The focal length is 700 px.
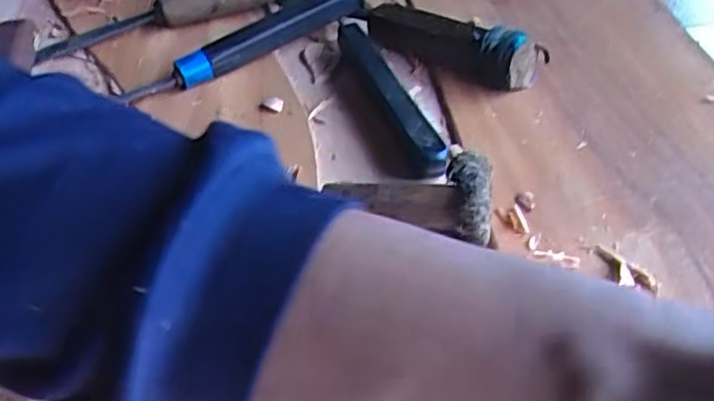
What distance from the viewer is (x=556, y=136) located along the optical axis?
41.0 cm

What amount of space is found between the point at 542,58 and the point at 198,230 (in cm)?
33.3

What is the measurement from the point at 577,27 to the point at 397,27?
0.126 m

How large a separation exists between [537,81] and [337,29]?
0.145 metres

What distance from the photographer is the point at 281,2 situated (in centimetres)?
52.9

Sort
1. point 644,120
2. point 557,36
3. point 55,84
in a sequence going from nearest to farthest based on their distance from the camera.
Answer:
point 55,84 → point 644,120 → point 557,36

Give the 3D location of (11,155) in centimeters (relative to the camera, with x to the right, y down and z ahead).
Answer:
(-9.2, -1.2, 18.4)

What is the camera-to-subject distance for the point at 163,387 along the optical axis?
184mm

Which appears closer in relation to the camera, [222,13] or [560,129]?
[560,129]

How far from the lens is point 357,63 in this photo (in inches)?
17.40

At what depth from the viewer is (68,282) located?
0.614 feet

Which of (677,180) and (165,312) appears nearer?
(165,312)

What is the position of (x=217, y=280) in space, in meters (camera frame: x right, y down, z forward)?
(-0.035, 0.020, 0.176)

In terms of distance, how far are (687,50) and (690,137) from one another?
0.088 m

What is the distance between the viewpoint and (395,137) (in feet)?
1.304

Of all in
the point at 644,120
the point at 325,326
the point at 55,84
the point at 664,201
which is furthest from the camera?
the point at 644,120

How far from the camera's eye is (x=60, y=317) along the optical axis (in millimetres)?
194

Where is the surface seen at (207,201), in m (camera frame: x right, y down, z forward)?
(-0.038, 0.000, 0.177)

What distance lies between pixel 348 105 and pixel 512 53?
0.106 m

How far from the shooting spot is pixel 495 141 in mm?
418

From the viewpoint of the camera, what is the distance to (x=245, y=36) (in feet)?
1.524

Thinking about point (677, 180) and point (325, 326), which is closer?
point (325, 326)

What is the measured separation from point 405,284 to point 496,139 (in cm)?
27.3
